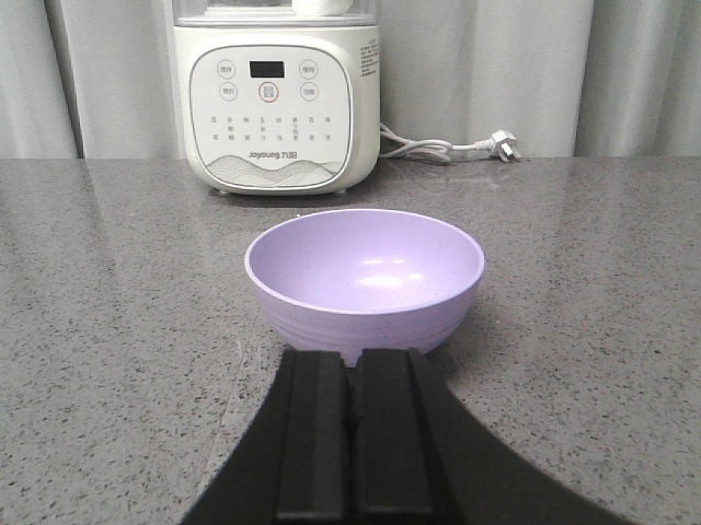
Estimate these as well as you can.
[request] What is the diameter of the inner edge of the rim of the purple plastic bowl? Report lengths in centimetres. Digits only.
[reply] 12.5
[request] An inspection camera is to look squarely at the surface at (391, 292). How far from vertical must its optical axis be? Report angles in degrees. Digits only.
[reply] 28
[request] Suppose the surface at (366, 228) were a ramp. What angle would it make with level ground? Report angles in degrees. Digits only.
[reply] 55
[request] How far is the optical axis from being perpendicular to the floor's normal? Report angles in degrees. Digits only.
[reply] 26
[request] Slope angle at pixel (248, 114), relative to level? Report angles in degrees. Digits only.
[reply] 88
